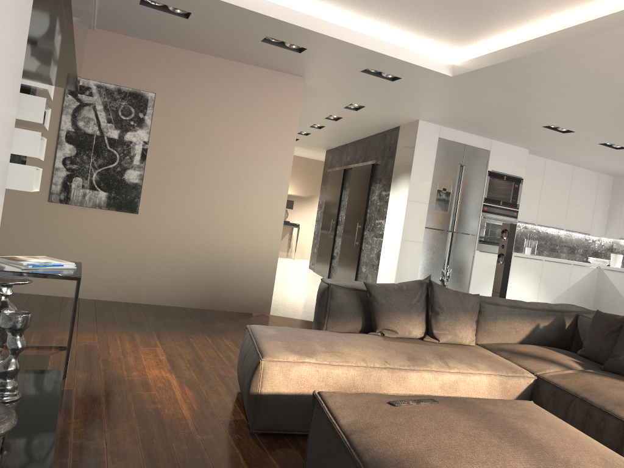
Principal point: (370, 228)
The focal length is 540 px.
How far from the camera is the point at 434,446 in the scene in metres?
1.66

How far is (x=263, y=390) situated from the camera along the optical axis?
2.53 metres

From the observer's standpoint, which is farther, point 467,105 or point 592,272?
point 592,272

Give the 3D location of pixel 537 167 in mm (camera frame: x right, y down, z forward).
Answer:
(2535, -933, 8142)

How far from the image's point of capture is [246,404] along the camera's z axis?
259 cm

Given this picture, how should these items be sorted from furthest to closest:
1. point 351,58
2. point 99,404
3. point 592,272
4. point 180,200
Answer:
point 592,272 → point 180,200 → point 351,58 → point 99,404

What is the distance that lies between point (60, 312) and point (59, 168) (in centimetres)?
137

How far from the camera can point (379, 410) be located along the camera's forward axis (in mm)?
1958

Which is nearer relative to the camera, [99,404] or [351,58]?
[99,404]

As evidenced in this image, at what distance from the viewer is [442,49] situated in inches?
183

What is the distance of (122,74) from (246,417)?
372 cm

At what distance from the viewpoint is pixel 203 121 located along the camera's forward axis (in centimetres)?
529

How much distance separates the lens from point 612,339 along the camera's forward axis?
337cm

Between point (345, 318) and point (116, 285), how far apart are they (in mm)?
2856

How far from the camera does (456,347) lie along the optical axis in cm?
327

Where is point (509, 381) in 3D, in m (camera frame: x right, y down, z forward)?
(0.76, 0.84, 2.95)

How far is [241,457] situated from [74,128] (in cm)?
386

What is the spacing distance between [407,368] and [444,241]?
4.46m

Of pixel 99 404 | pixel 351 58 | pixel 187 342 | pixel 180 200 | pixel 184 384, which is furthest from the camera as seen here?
pixel 180 200

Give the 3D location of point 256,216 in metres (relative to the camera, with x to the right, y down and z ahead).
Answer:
(-1.18, -0.12, 5.50)

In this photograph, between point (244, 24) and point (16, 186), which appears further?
point (244, 24)

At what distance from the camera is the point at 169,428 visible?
251 cm

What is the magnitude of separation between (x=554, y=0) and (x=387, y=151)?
438cm
